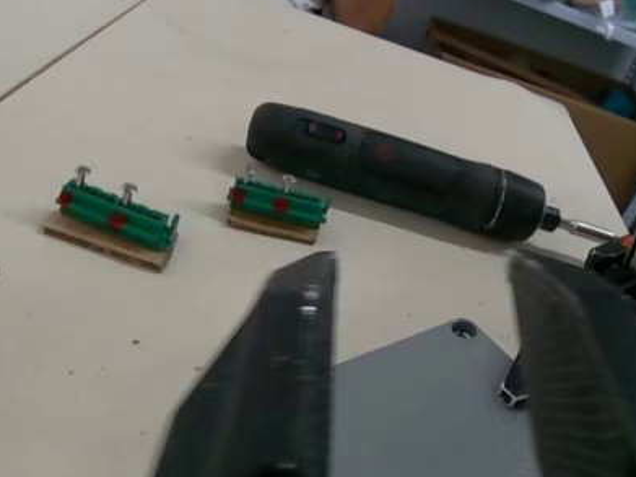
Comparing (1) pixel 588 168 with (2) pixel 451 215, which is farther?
(1) pixel 588 168

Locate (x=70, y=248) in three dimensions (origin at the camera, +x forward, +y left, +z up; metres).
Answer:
(0.257, 0.096, -0.004)

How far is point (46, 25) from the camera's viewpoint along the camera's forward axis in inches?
15.99

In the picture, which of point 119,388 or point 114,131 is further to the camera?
point 114,131

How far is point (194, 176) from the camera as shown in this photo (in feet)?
1.052

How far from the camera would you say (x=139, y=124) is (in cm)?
34.4

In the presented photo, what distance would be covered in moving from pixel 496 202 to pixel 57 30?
0.288 m

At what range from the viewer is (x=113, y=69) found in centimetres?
38.6

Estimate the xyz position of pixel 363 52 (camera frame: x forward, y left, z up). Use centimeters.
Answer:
(55.7, -4.0, 16.3)

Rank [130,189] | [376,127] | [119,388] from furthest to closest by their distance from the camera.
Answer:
1. [376,127]
2. [130,189]
3. [119,388]

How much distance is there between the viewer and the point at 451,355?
17.7 centimetres

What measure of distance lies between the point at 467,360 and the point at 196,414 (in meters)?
0.124

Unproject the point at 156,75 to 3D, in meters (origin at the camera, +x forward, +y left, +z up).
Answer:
(0.395, 0.098, 0.100)

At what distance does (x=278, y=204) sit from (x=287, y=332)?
8.96 inches

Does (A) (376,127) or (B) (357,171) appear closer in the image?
(B) (357,171)

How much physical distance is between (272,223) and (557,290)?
0.228m

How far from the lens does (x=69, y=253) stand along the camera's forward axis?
0.833ft

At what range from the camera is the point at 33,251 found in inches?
9.82

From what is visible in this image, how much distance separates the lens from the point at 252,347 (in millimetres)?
73

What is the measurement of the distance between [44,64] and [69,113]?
0.177ft

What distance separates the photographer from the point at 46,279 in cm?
24.0

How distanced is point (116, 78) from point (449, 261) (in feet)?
0.715

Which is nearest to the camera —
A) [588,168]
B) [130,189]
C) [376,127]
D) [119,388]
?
[119,388]
